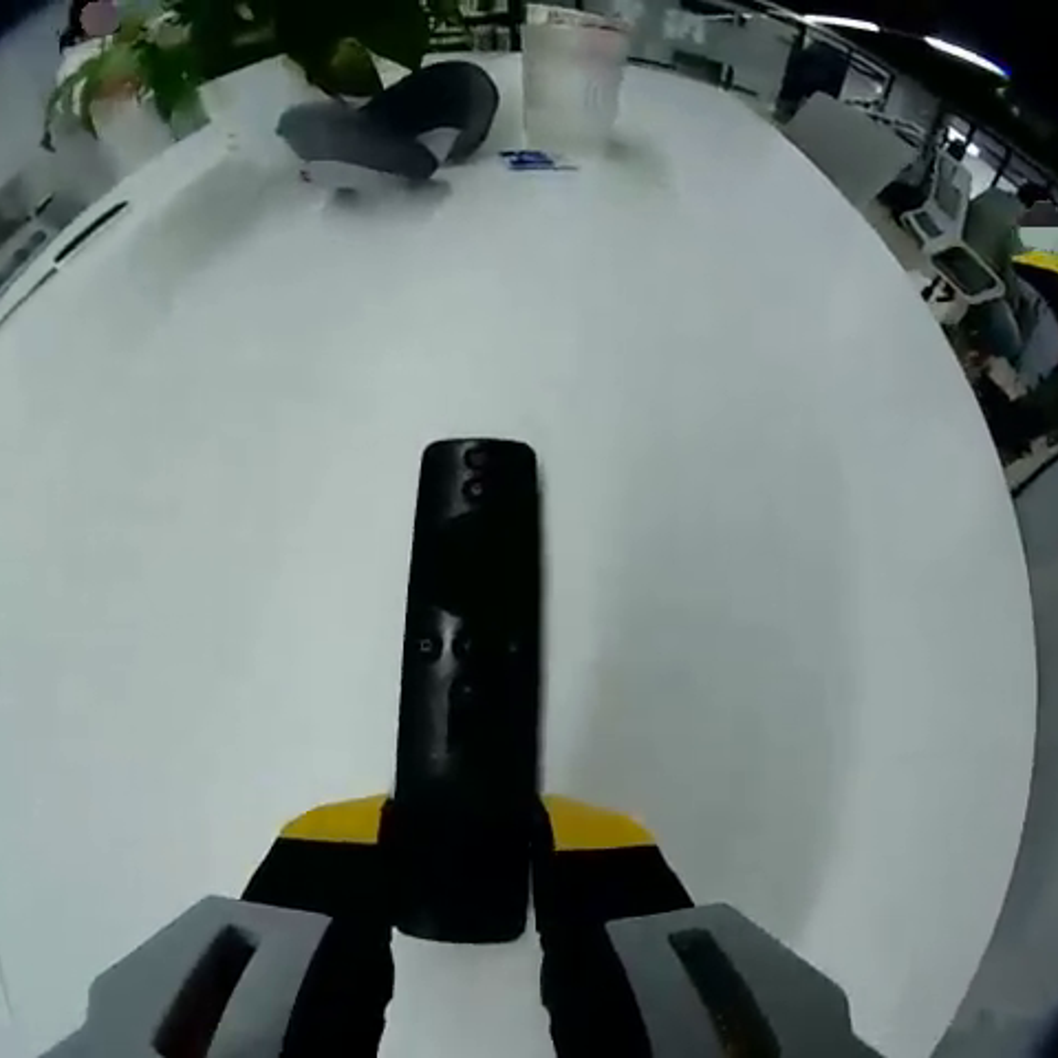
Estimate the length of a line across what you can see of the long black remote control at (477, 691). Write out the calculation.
True size ≈ 3.5 cm
Opposite edges: (402, 683), (538, 698)
Size in the image = √((538 - 402)² + (698 - 683)²) = 137 px
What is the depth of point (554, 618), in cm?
14.3
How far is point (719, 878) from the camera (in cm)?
11.1
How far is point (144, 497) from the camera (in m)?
0.167
